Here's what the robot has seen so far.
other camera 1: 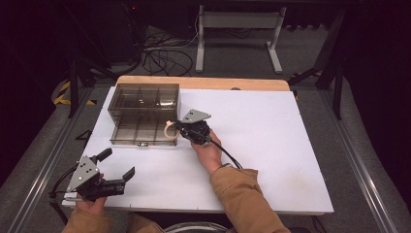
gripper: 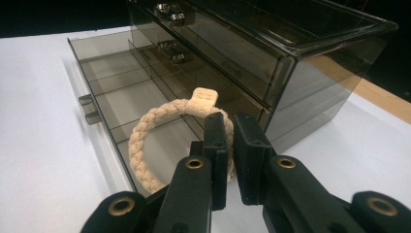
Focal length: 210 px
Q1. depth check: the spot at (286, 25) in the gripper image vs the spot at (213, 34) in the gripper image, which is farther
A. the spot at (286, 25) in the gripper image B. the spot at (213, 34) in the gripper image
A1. A. the spot at (286, 25) in the gripper image

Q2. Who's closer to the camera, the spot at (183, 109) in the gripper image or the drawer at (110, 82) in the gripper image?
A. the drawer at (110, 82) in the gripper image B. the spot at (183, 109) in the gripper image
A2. B. the spot at (183, 109) in the gripper image

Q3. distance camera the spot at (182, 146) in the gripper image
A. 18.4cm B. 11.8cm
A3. A. 18.4cm

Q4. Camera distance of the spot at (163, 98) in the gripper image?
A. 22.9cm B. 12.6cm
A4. A. 22.9cm

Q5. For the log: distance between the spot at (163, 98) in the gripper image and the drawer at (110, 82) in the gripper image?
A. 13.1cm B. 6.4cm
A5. B. 6.4cm

